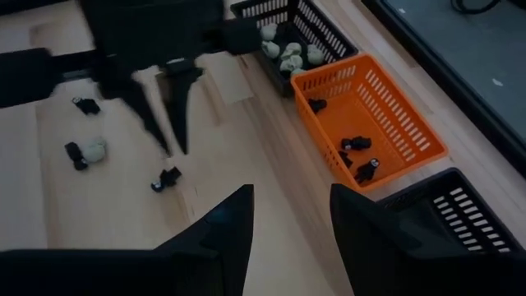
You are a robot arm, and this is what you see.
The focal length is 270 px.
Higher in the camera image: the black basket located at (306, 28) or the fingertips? In the camera image, the black basket located at (306, 28) appears higher than the fingertips.
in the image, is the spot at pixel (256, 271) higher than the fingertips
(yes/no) No.
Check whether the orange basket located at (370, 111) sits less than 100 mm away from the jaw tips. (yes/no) No.
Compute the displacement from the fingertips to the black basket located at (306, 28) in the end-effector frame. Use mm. Roughly 51 mm right, 87 mm up and 349 mm forward.
